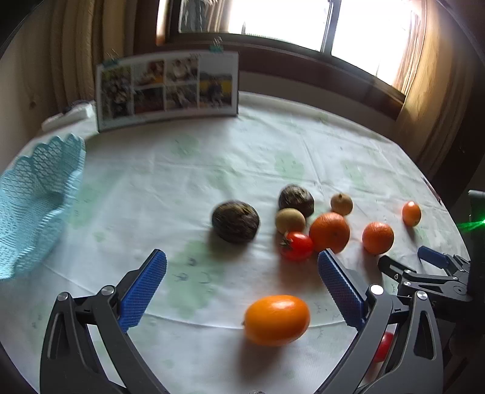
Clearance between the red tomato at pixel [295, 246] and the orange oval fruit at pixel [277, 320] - 4.1 centimeters
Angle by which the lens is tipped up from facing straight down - 45 degrees
